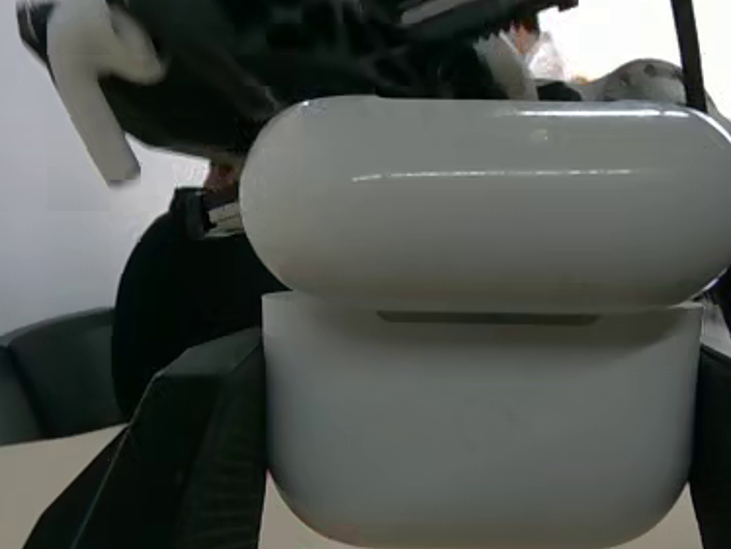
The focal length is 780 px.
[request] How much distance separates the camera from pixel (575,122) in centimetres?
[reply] 7.4 centimetres
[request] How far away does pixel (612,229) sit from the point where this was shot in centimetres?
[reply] 7.1 centimetres
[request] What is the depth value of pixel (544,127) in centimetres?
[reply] 7.5 centimetres
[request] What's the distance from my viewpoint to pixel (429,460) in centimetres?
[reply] 8.4 centimetres
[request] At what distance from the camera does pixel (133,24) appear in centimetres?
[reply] 12.7 centimetres
